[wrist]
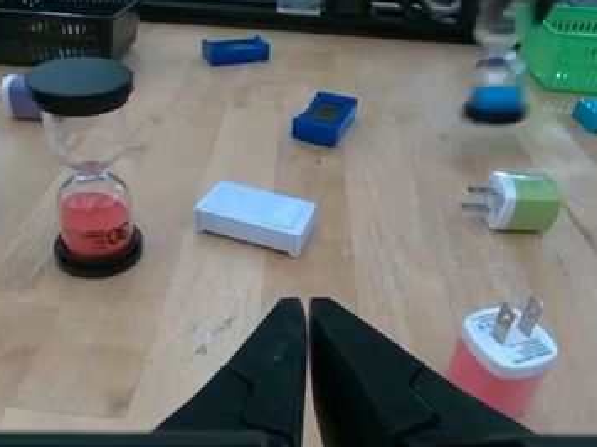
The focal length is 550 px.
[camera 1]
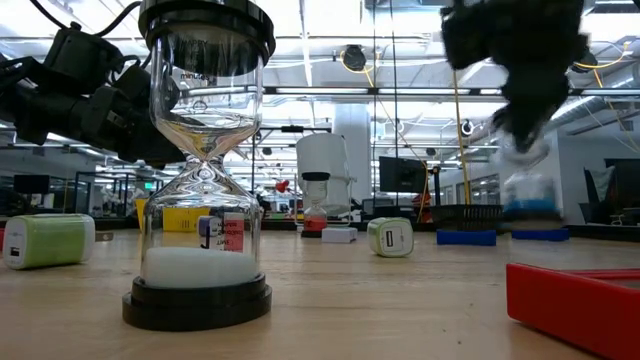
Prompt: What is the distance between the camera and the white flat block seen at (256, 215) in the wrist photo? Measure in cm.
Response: Approx. 29.5 cm

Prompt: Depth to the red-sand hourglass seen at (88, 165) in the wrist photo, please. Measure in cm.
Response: Approx. 24.5 cm

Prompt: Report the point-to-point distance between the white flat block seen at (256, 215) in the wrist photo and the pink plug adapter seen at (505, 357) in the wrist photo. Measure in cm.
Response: Approx. 14.4 cm

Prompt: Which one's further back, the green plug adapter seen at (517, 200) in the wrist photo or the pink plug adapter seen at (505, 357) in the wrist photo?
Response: The green plug adapter

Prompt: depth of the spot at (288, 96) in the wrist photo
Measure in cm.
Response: Approx. 47.6 cm

